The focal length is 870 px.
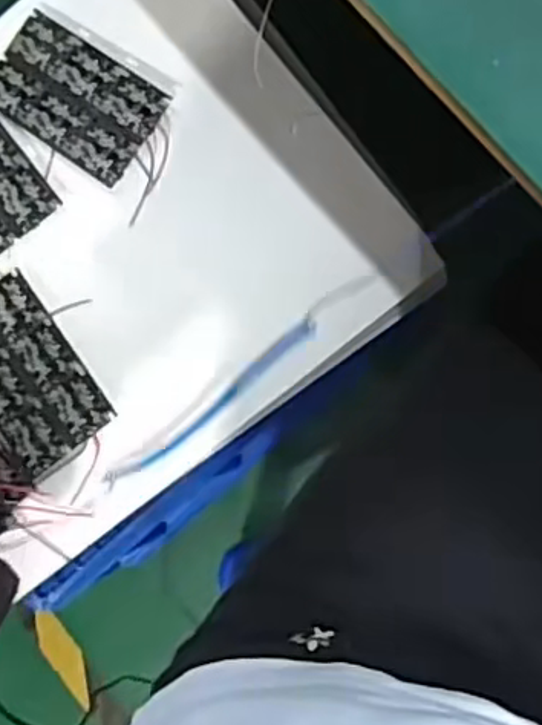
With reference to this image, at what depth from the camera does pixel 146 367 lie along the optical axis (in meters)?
0.731

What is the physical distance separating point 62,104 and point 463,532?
18.81 inches

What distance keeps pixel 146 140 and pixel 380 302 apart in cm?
23.9

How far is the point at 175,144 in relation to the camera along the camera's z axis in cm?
72.5

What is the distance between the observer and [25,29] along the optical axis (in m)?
0.732

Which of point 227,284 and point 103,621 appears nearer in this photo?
point 227,284

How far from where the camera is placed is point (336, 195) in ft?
2.290

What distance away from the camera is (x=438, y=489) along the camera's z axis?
528 mm

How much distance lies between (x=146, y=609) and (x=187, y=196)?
592 mm

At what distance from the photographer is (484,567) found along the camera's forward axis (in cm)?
51.0

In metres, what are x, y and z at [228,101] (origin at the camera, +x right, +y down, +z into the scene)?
(-0.036, -0.219, 0.715)

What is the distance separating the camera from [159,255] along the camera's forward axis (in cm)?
73.2

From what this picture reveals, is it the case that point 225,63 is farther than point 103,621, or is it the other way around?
point 103,621

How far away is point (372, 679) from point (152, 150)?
1.517 ft

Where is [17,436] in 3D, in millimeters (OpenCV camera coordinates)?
(-210, 60, 724)

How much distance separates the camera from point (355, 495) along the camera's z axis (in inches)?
21.15

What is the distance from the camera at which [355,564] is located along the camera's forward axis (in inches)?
20.62

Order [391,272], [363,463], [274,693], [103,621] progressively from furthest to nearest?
[103,621] → [391,272] → [363,463] → [274,693]

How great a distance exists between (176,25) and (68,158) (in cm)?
14.6

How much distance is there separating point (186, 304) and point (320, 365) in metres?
0.126

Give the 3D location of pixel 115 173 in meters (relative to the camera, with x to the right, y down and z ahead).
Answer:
(-0.131, -0.159, 0.719)

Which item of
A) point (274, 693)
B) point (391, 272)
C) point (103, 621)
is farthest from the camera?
point (103, 621)

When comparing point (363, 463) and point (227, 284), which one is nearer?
point (363, 463)
